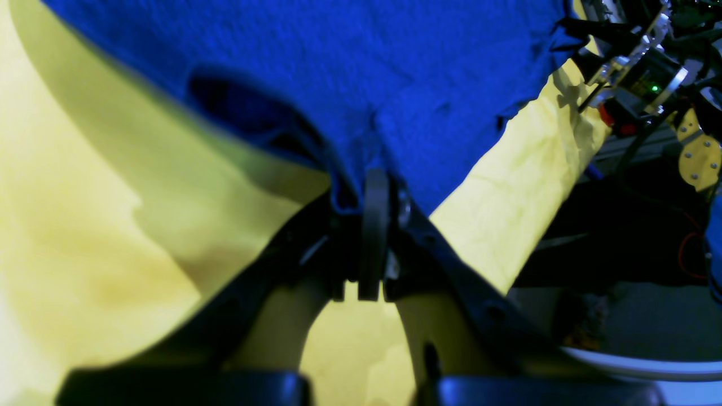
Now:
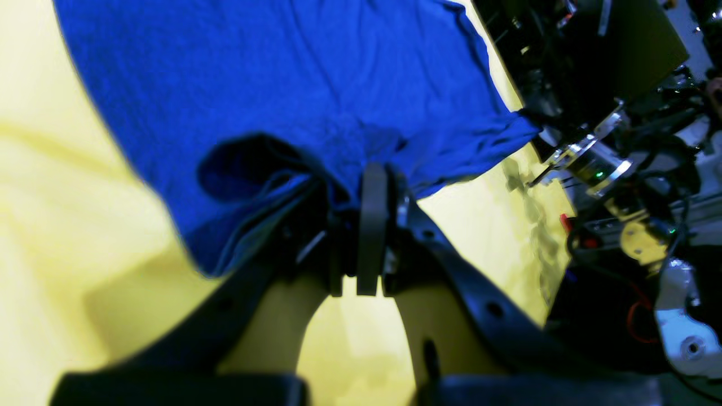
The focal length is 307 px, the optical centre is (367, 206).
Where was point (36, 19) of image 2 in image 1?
out of view
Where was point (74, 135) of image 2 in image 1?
out of view
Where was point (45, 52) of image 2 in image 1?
out of view
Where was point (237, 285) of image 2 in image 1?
on the gripper
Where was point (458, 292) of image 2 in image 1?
on the gripper
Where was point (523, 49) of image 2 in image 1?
out of view
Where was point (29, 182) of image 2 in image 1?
out of view
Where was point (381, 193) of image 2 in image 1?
on the gripper
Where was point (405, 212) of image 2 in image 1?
on the gripper
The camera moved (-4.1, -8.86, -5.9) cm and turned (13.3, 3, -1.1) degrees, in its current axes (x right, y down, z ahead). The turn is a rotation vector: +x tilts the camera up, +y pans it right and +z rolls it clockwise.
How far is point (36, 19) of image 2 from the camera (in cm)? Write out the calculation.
Same point in image 1: out of view, so can't triangulate
Estimated depth ≈ 16.4 cm
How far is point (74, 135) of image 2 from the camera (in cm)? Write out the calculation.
Same point in image 1: out of view, so can't triangulate
Estimated depth ≈ 16.1 cm
